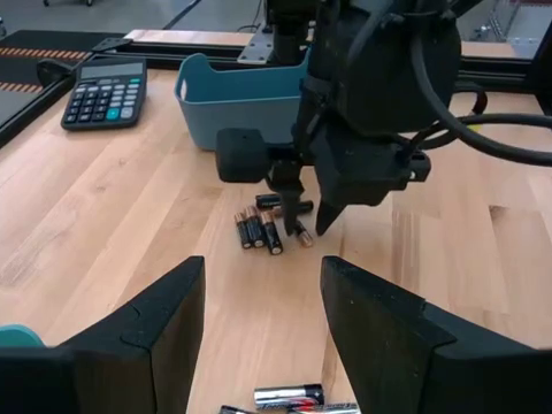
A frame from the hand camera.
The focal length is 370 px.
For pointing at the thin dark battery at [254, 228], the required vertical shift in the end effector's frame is down.
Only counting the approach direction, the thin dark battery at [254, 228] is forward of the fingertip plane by 25 cm.
